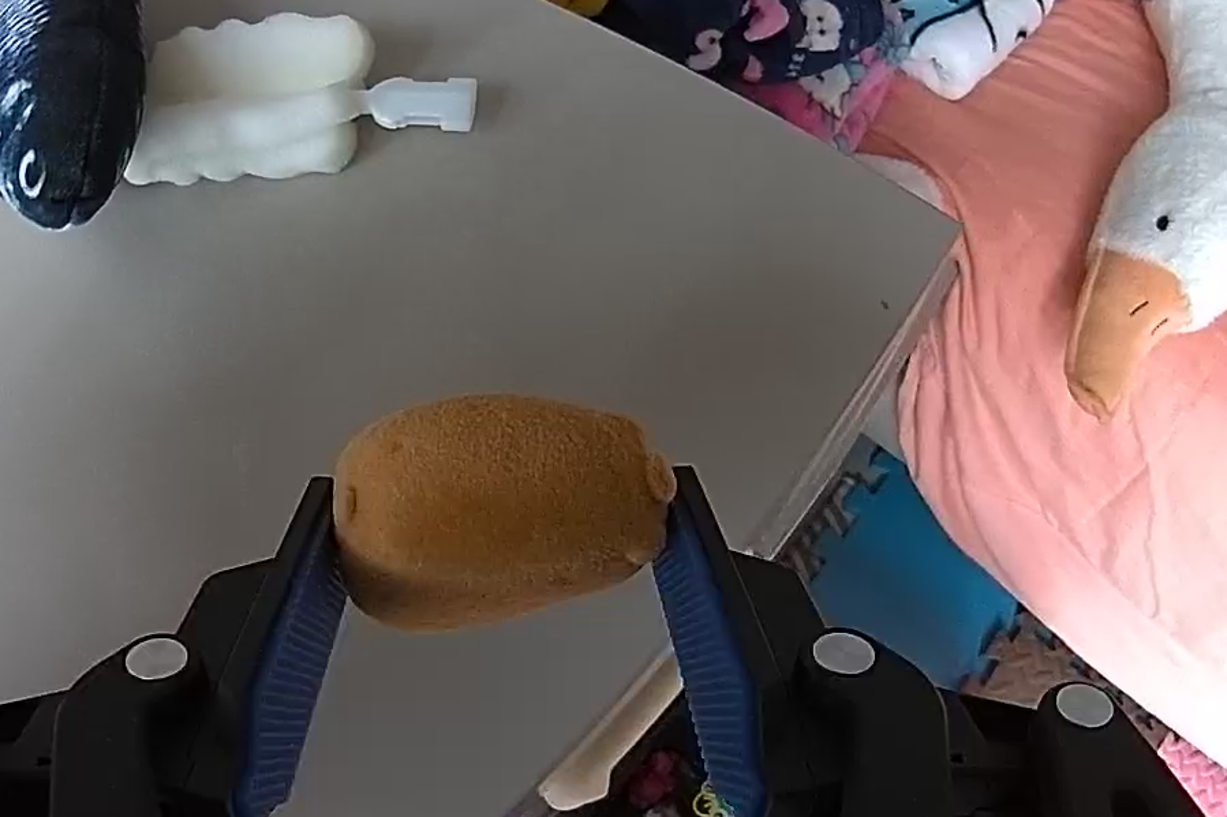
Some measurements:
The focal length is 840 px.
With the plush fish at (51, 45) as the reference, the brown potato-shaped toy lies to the right in the picture.
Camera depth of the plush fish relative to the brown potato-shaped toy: farther.
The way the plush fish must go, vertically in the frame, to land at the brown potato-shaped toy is down.
